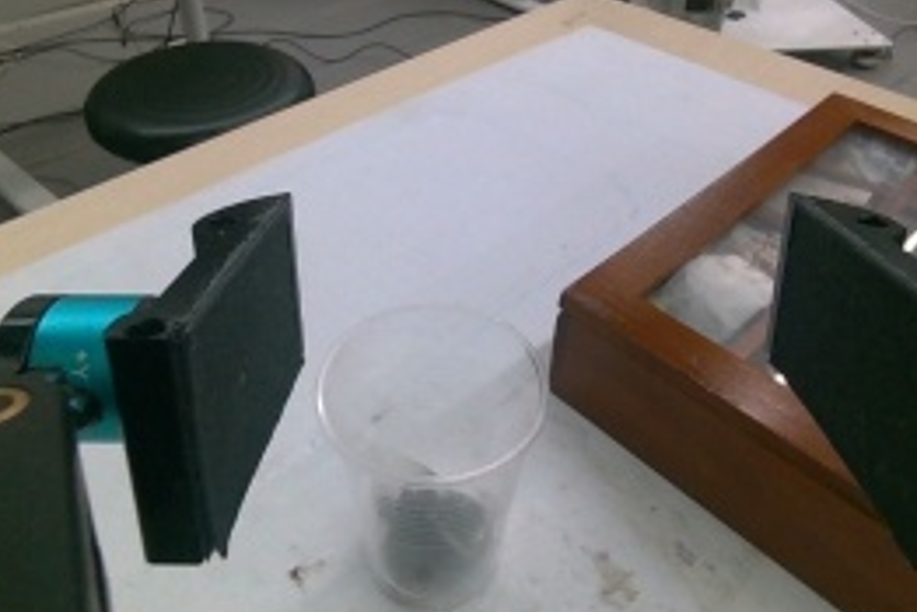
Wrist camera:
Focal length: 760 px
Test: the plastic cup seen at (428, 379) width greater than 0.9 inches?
Yes.
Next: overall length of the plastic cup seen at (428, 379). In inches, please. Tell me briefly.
I'd put the plastic cup seen at (428, 379) at 4.1 inches.
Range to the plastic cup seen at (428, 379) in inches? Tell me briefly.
Maybe 10.4 inches.
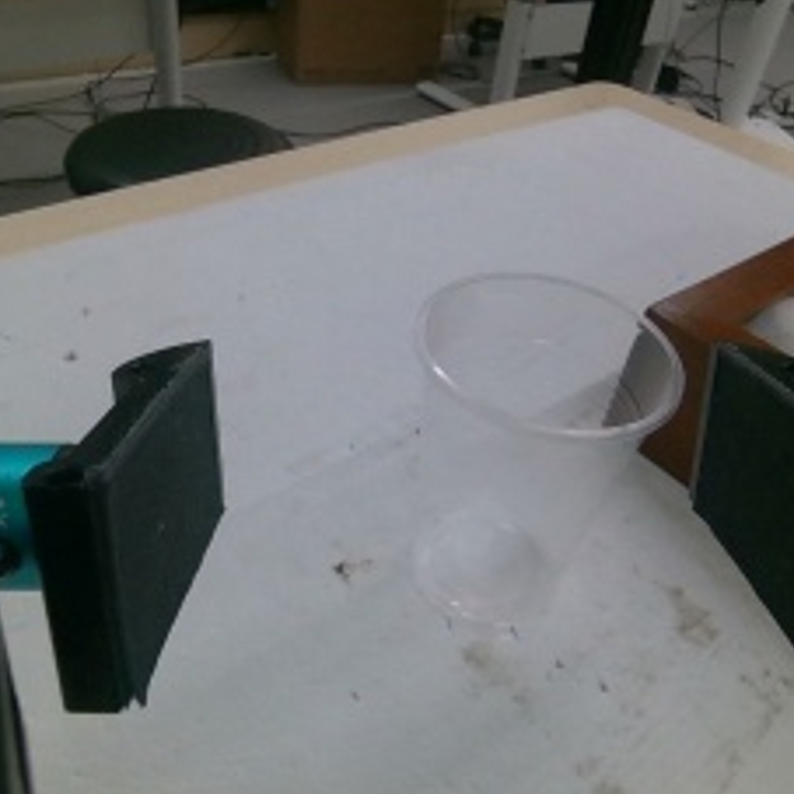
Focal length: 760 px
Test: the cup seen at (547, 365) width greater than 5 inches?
No.
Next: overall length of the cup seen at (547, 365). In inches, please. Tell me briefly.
I'd put the cup seen at (547, 365) at 4.0 inches.
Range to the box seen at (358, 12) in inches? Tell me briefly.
Maybe 95.9 inches.
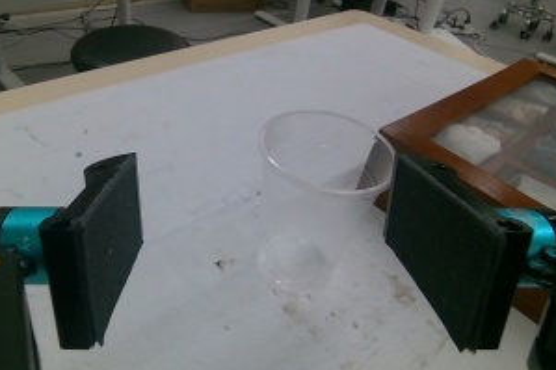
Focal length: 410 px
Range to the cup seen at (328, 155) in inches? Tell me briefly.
Maybe 9.4 inches.
